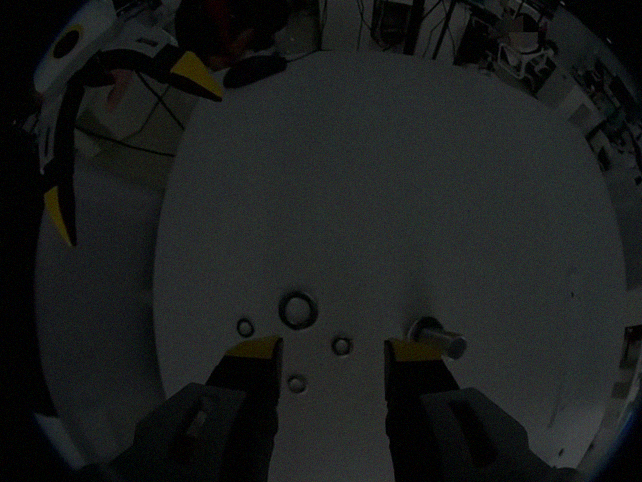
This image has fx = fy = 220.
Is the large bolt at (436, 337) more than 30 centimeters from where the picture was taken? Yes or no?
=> no
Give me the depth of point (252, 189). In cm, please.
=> 21.9 centimeters.
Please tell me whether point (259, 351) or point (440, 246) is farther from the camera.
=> It would be point (440, 246).
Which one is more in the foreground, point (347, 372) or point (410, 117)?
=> Pretty sure it's point (347, 372).
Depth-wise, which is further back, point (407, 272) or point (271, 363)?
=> My answer is point (407, 272).
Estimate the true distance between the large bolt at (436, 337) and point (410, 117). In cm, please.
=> Best guess: 25.7 centimeters.
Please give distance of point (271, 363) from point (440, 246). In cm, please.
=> About 18.4 centimeters, straight-line.
